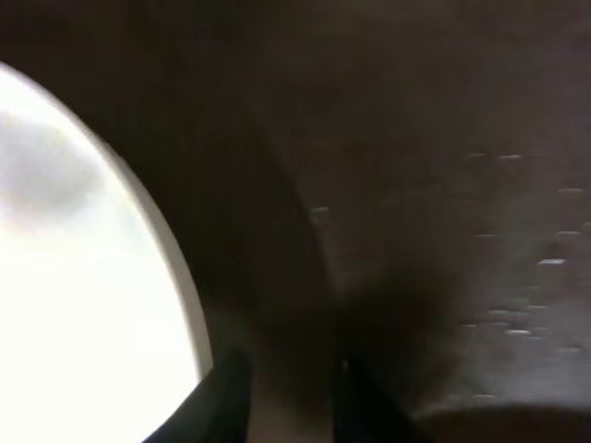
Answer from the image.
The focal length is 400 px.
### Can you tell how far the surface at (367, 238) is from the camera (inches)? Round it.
~4 inches

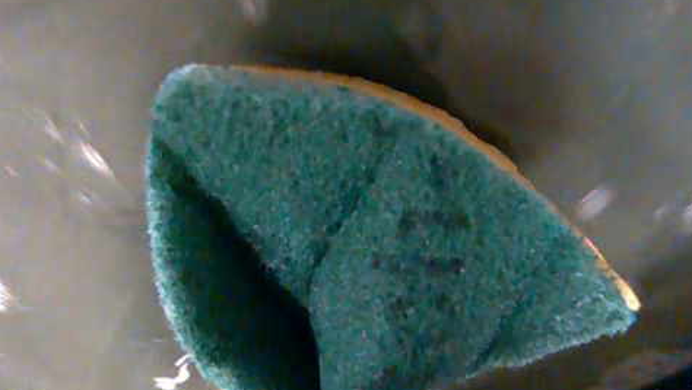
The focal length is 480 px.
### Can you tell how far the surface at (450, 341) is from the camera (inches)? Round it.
~3 inches

